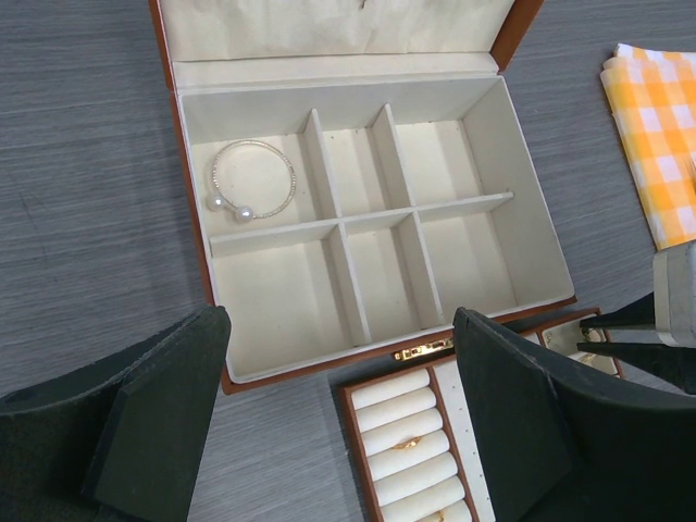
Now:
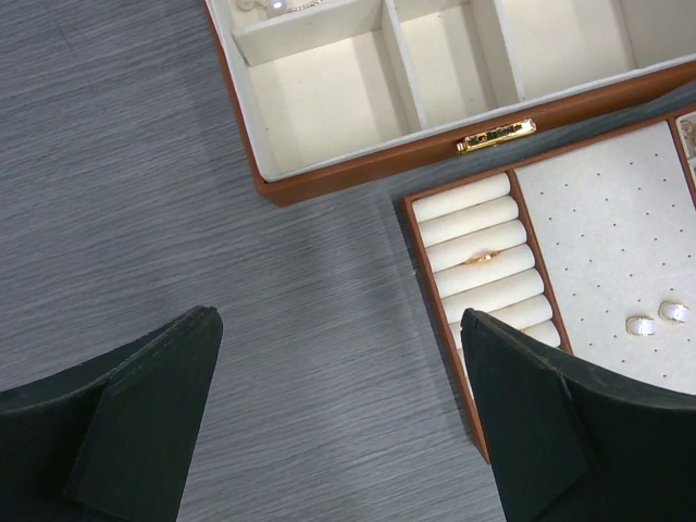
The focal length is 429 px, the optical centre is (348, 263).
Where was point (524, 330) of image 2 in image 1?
[443, 509]
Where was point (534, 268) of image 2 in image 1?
[449, 451]
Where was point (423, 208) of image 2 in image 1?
[360, 397]
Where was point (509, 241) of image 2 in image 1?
[429, 428]
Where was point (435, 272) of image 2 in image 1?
[369, 456]
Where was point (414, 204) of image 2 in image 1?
[353, 394]
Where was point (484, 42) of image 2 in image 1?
[408, 260]
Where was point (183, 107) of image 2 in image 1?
[140, 286]
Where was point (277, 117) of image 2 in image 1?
[232, 304]
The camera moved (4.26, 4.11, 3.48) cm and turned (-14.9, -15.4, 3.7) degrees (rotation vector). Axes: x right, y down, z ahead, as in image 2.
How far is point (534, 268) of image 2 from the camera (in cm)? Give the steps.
In image 1: (449, 451)
Lens distortion: small
Without the rotation = (449, 451) rotated by (14.9, 15.4, -3.7) degrees = (578, 331)
Parallax in y = 331 - 268 = 63 px
Pixels from centre = 331 - 263 = 68 px
Depth = (focal length * move down - pixels from centre * move ahead) / parallax = (429 * 4.11 - 68 * 3.48) / 63 = (1763.19 - 236.64) / 63 = 1526.55 / 63 = 24.2 cm
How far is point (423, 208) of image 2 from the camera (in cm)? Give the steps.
In image 1: (360, 397)
Lens distortion: small
Without the rotation = (360, 397) rotated by (14.9, 15.4, -3.7) degrees = (482, 279)
Parallax in y = 279 - 208 = 71 px
Pixels from centre = 279 - 263 = 16 px
Depth = (focal length * move down - pixels from centre * move ahead) / parallax = (429 * 4.11 - 16 * 3.48) / 71 = (1763.19 - 55.68) / 71 = 1707.51 / 71 = 24.0 cm
